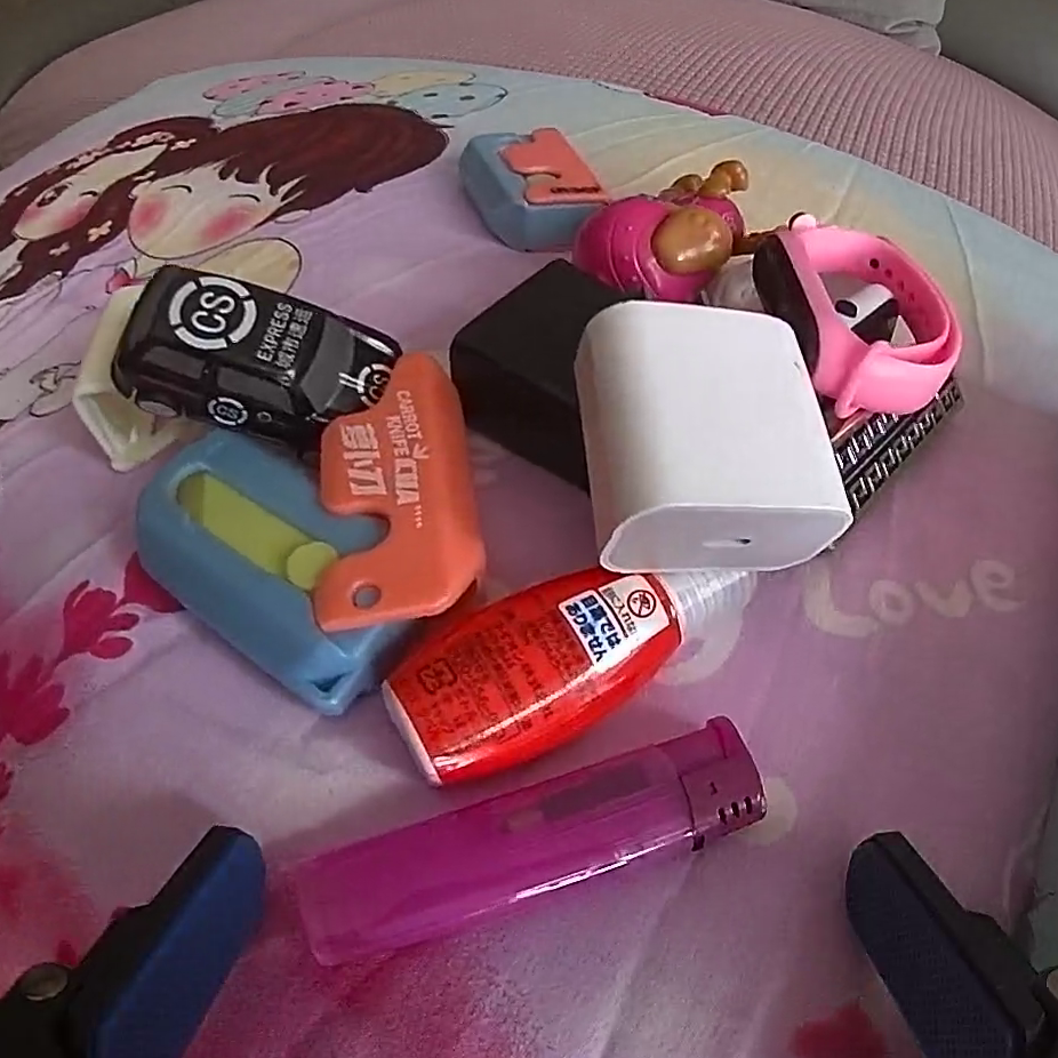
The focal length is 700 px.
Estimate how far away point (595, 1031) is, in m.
0.10
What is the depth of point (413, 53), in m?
0.38
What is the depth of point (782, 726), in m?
0.13
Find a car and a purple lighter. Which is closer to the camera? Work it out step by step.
Car: pixel (235, 355), depth ≈ 12.7 cm
Purple lighter: pixel (425, 881), depth ≈ 10.6 cm
Compare the depths: 10.6 < 12.7
Answer: purple lighter
